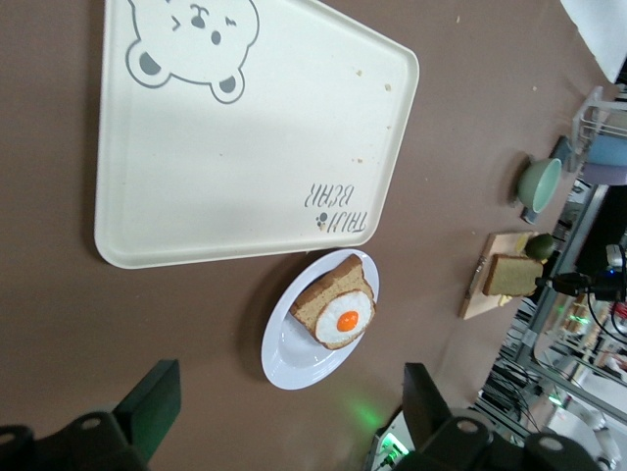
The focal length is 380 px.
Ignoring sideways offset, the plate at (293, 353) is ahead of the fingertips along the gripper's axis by 357 millimeters.
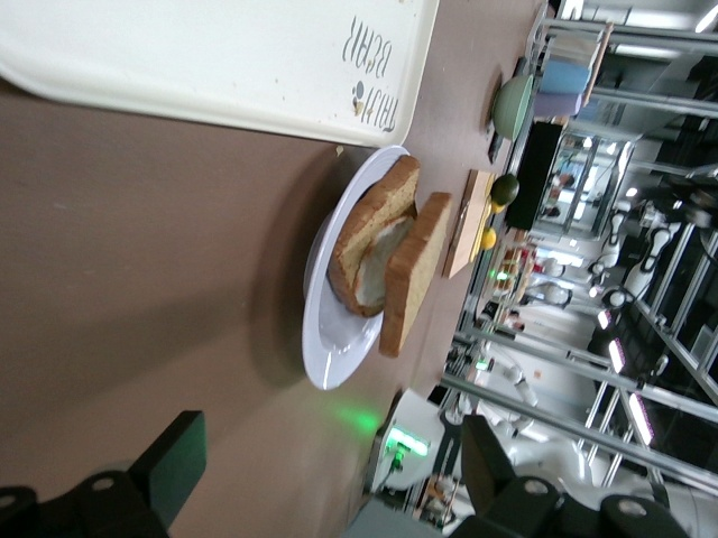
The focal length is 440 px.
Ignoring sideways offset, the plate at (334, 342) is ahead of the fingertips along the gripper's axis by 222 millimeters.
